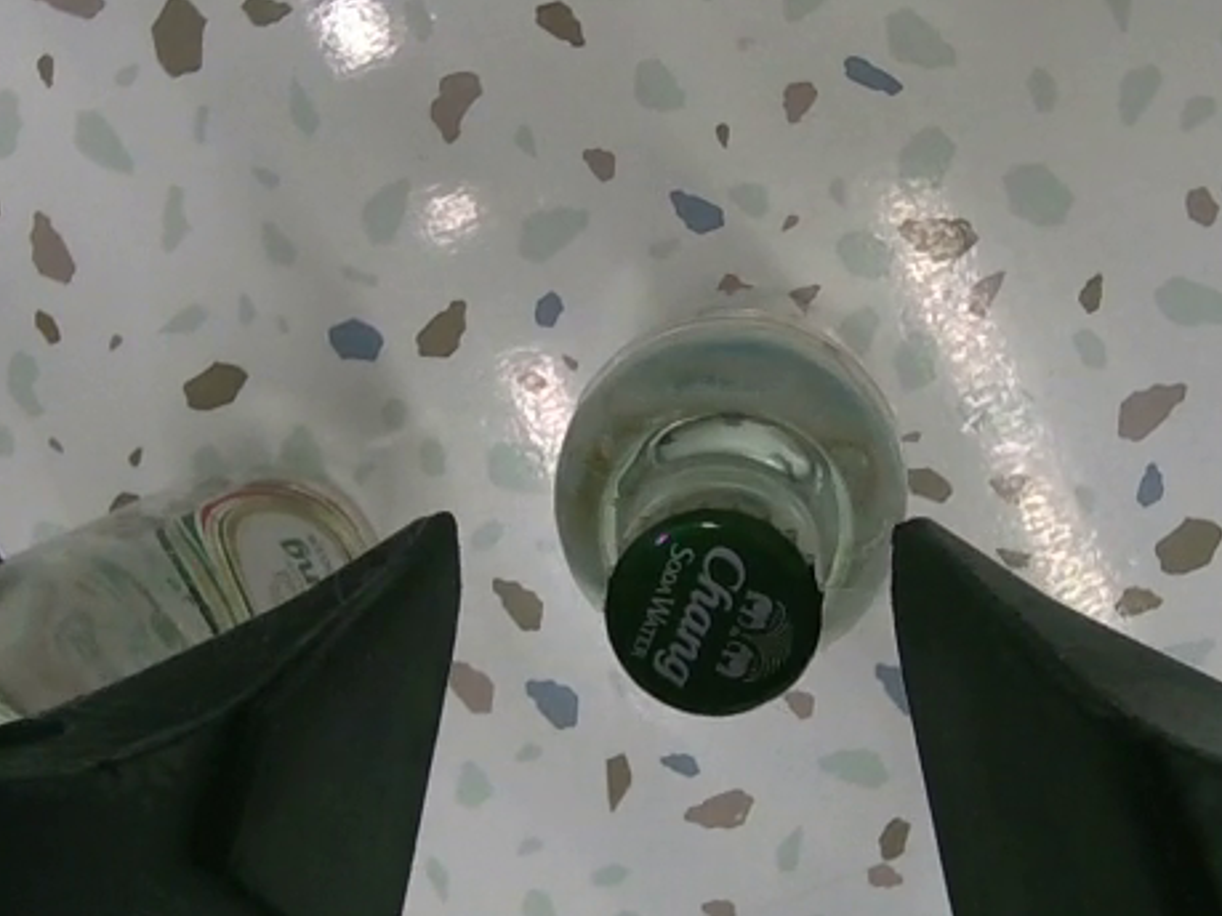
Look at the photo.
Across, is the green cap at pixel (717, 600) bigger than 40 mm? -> No.
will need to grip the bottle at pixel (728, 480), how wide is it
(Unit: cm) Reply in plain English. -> The span of the bottle at pixel (728, 480) from edge to edge is 6.0 cm.
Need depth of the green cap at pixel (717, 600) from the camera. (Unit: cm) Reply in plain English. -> From the lens, the green cap at pixel (717, 600) is about 12.6 cm away.
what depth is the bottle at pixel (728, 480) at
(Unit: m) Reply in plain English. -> In this image, the depth of the bottle at pixel (728, 480) is roughly 0.138 m.
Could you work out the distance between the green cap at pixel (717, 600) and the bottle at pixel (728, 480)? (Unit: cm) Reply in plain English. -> The green cap at pixel (717, 600) and the bottle at pixel (728, 480) are 1.8 cm apart.
